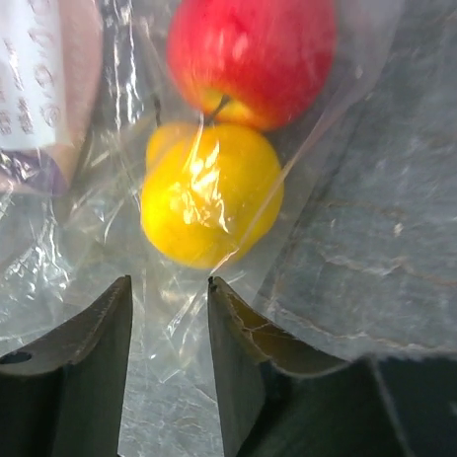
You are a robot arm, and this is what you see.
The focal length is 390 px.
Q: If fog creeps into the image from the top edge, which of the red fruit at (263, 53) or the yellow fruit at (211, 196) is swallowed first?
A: the red fruit
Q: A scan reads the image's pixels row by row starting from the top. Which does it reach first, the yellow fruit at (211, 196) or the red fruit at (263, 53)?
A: the red fruit
